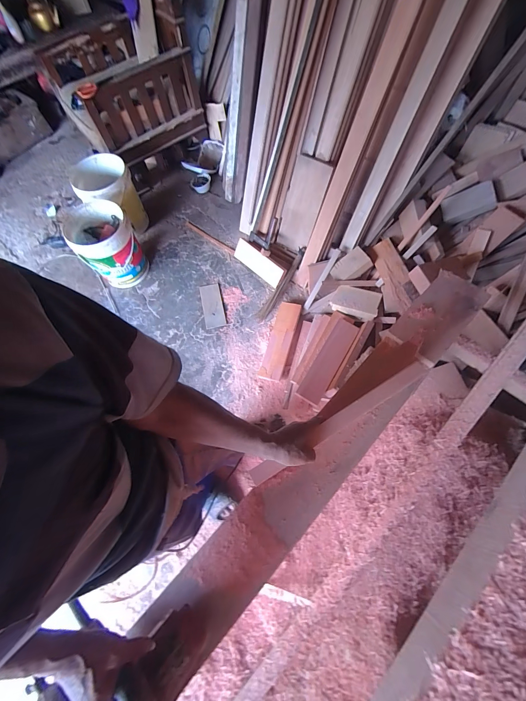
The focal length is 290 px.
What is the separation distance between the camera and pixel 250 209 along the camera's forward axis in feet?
5.629

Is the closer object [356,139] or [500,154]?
[356,139]

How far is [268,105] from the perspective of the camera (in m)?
1.513

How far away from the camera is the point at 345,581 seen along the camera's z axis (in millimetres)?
852

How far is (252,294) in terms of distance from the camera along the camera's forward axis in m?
1.636

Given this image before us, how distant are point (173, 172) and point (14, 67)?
1.116 meters

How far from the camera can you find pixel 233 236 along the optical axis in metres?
1.780

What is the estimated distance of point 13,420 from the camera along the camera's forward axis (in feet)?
0.593

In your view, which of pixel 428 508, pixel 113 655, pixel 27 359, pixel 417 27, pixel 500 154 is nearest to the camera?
pixel 27 359

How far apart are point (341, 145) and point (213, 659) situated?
2134mm

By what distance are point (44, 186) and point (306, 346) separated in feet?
7.012

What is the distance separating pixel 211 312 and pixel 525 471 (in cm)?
137.9

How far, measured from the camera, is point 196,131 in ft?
6.153

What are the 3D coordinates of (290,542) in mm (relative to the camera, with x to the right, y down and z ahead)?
(58, 395, 601)

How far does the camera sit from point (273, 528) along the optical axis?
61.9cm

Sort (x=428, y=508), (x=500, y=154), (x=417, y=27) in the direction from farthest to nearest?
(x=500, y=154) > (x=417, y=27) > (x=428, y=508)

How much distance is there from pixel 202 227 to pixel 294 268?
0.709 m

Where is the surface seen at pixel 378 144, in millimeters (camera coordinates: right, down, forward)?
(516, -924, 1306)

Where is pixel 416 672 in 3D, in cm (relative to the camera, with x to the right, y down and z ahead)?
(28.1, 59.0, 53.4)

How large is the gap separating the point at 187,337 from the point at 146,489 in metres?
1.209

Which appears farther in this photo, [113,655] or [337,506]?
[337,506]

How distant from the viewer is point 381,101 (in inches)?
46.08

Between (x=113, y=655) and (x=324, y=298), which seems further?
(x=324, y=298)
